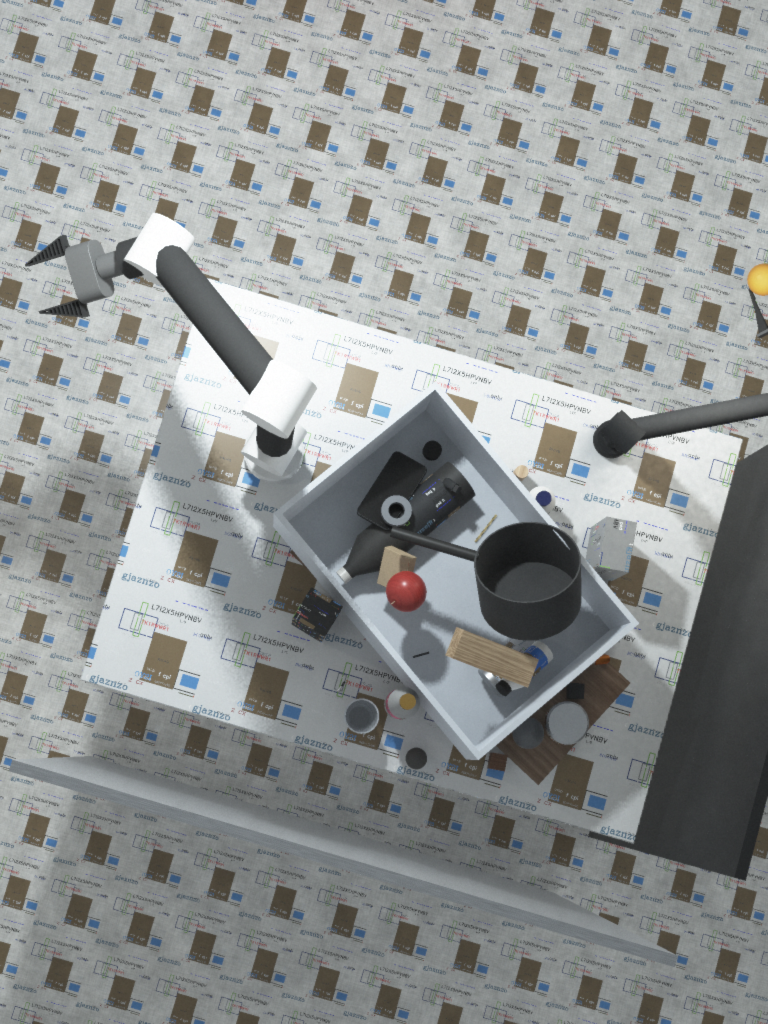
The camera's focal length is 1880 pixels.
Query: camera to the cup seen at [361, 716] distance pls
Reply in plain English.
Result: The image puts the cup seen at [361, 716] at a depth of 3.71 m.
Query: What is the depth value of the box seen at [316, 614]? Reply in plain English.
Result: In camera coordinates, the box seen at [316, 614] has a depth of 3.52 m.
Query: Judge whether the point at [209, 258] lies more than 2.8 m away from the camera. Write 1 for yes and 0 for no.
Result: 1
